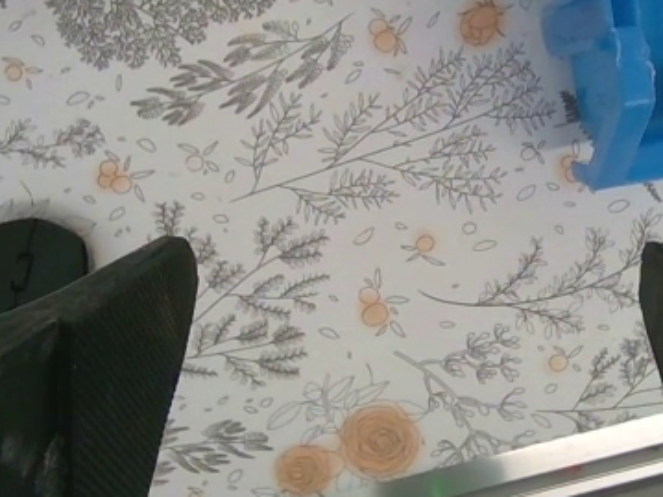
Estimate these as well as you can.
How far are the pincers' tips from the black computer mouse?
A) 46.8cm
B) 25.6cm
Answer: B)
